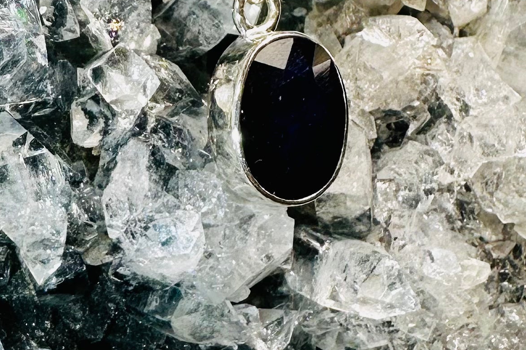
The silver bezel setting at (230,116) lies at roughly 13.2 cm from the camera.
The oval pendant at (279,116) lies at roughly 13.3 cm from the camera.
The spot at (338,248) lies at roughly 13.8 cm from the camera.
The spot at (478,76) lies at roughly 14.2 cm from the camera.
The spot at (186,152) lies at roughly 13.4 cm from the camera.
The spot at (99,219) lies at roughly 13.2 cm from the camera.
